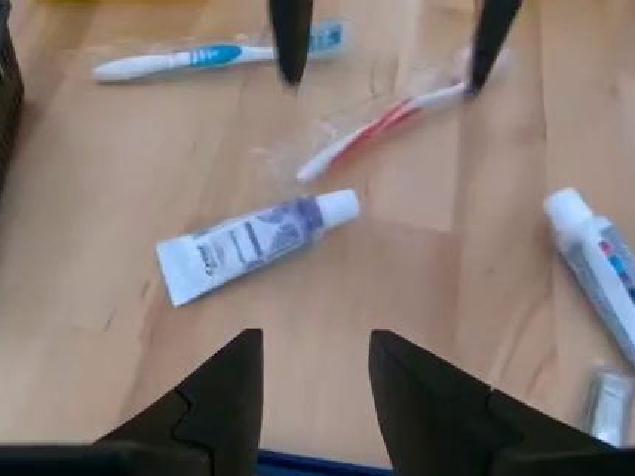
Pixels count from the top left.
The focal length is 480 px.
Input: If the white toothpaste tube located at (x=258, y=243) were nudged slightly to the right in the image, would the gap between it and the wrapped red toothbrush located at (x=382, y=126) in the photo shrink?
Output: Yes.
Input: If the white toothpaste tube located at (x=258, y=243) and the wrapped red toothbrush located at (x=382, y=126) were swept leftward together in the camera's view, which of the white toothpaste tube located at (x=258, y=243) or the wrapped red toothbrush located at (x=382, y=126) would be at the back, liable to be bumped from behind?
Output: The wrapped red toothbrush.
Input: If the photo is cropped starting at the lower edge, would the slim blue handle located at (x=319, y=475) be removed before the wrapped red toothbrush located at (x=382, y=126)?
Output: Yes.
